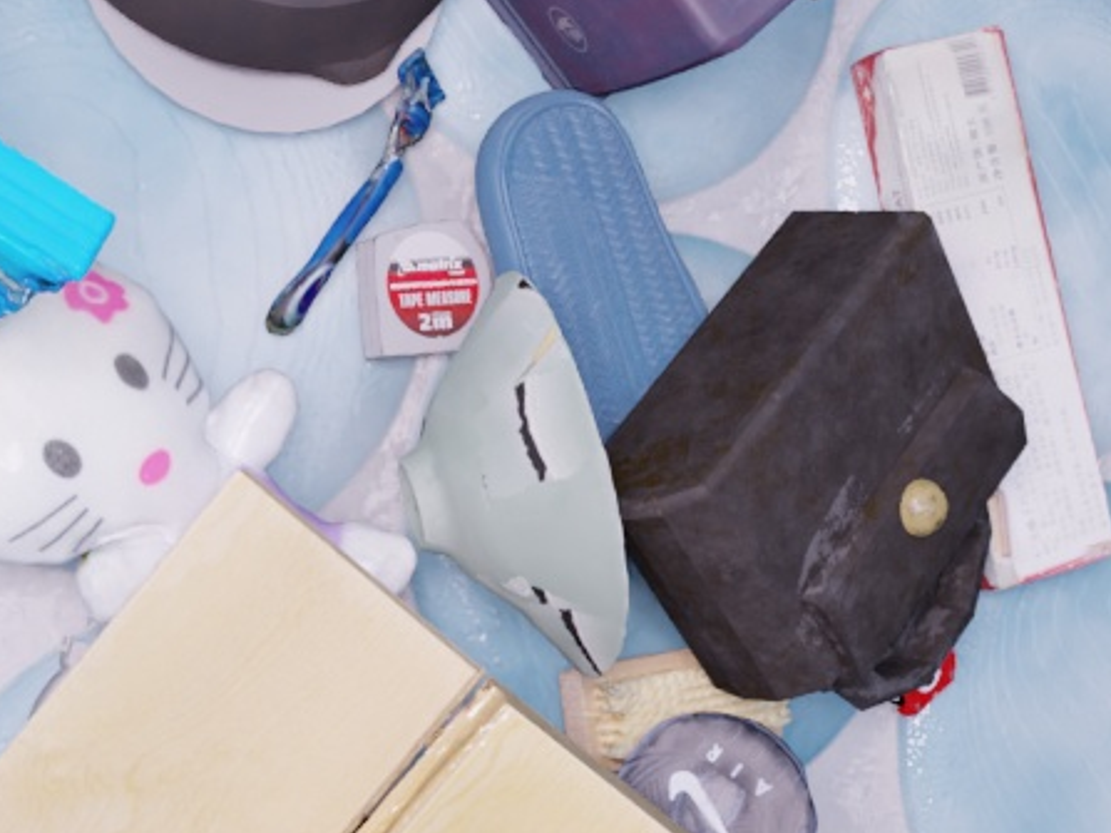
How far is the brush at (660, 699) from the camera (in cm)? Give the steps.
Edge pixels: (572, 744), (787, 703)
Real span across the line of sight ≈ 10.1 cm
Span in pixels = √((787 − 572)² + (744 − 703)²) = 219 px
Focal length ≈ 2280 px
Distance from the camera = focal length × real span ÷ span in pixels = 2280 × 10.1 ÷ 219 = 105.2 cm
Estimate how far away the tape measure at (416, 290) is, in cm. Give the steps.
Edge pixels: (425, 222), (425, 357)
Real span across the line of sight ≈ 6.1 cm
Span in pixels = 357 − 222 = 135 px
Distance from the camera = focal length × real span ÷ span in pixels = 2280 × 6.1 ÷ 135 = 103.0 cm
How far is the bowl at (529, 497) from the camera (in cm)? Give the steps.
Edge pixels: (495, 278), (591, 675)
Real span across the line of sight ≈ 17.1 cm
Span in pixels = √((591 − 495)² + (675 − 278)²) = 408 px
Distance from the camera = focal length × real span ÷ span in pixels = 2280 × 17.1 ÷ 408 = 95.6 cm
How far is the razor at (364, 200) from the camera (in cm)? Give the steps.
Edge pixels: (430, 63), (281, 336)
Real span across the line of sight ≈ 13.7 cm
Span in pixels = √((430 − 281)² + (336 − 63)²) = 311 px
Distance from the camera = focal length × real span ÷ span in pixels = 2280 × 13.7 ÷ 311 = 100.4 cm
